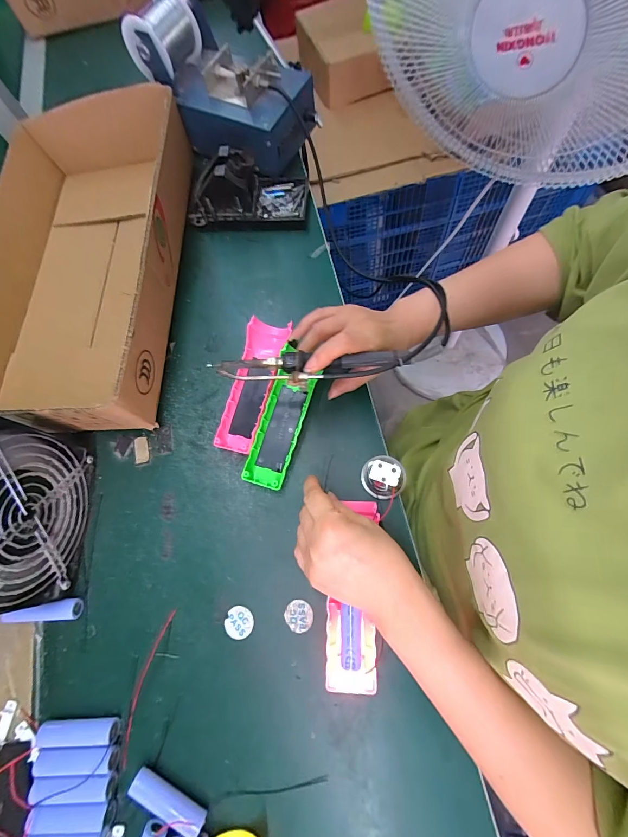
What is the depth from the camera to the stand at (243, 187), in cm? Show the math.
Edges: (191, 191), (309, 191)
Physical size across the line of sight ≈ 15.3 cm
Size in the image = 309 - 191 = 118 px
Focal length ≈ 350 px
Depth = focal length · physical size / size in the image = 350 · 15.3 / 118 = 45.4 cm
